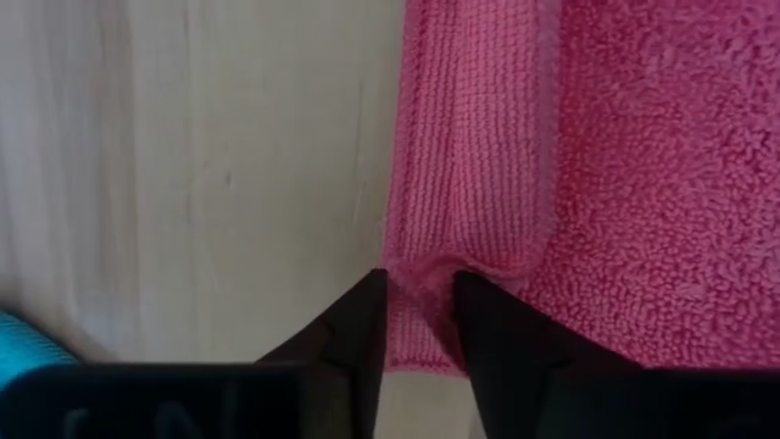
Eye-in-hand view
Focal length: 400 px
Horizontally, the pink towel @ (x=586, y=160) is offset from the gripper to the right.
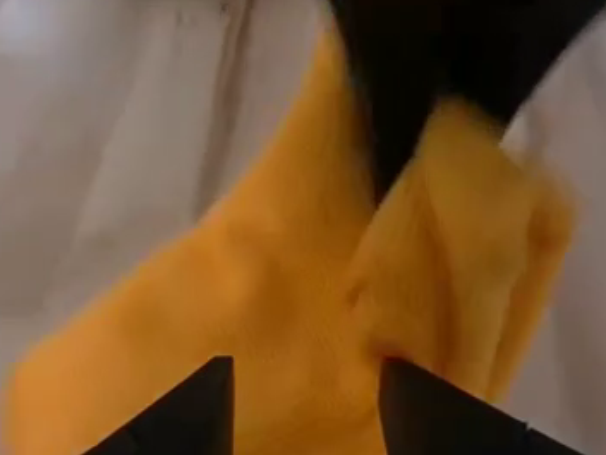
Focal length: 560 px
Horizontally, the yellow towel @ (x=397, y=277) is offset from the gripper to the right.
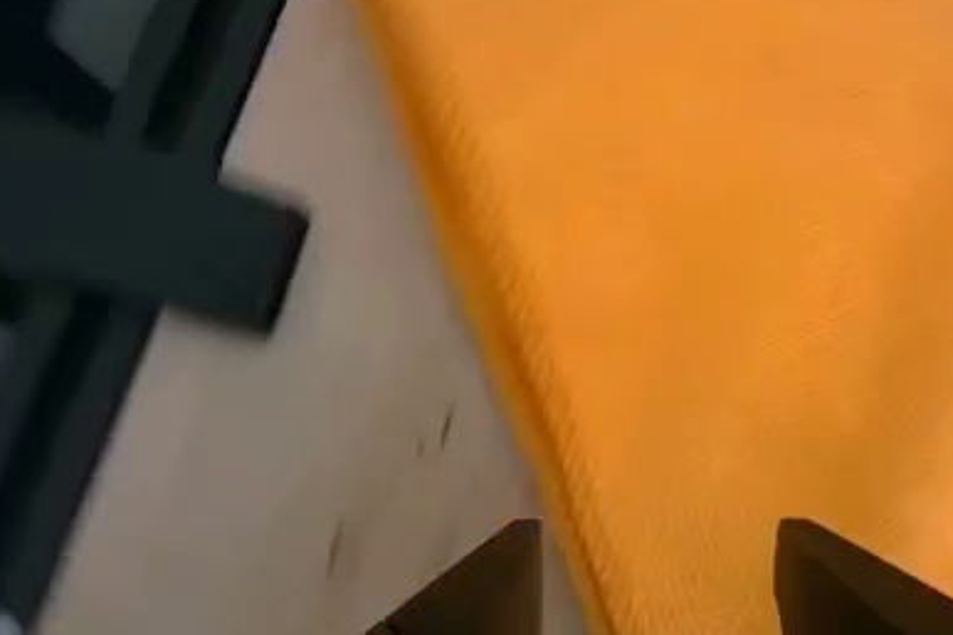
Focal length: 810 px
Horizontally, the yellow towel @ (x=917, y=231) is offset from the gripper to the right.
